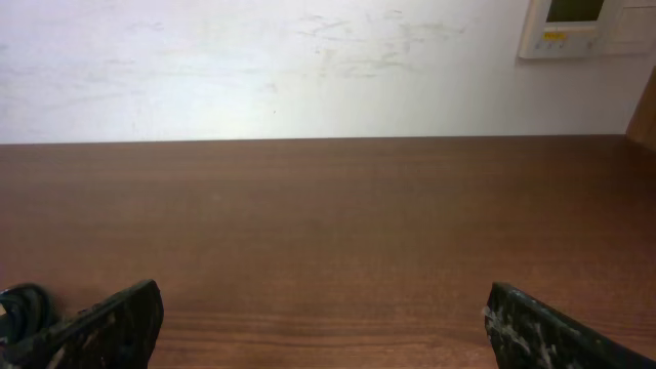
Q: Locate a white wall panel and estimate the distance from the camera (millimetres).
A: [584, 25], 521mm
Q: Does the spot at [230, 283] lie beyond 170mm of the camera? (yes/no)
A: Yes.
